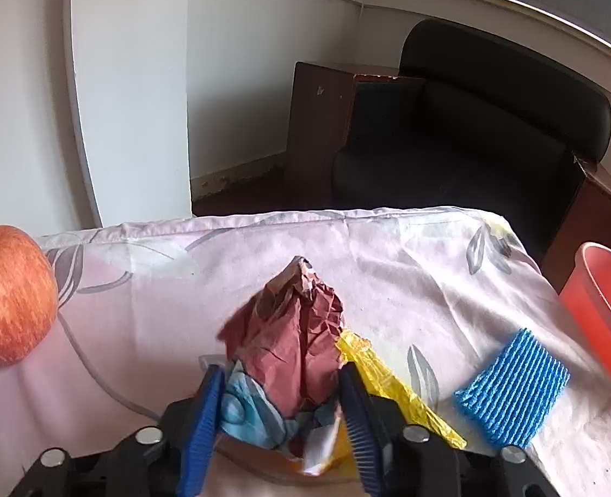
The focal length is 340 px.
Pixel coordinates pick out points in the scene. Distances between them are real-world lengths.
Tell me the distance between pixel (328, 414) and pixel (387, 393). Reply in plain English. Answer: The actual distance between pixel (328, 414) and pixel (387, 393) is close to 44 mm.
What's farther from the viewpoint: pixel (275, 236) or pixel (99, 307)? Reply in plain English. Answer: Comparing how far pixel (275, 236) and pixel (99, 307) are from the camera, the farther is pixel (275, 236).
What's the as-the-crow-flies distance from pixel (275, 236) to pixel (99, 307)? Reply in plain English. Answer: Between pixel (275, 236) and pixel (99, 307), the distance is 134 mm.
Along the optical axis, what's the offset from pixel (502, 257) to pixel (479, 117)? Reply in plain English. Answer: Relative to the camera, pixel (479, 117) is deeper than pixel (502, 257) by 664 mm.
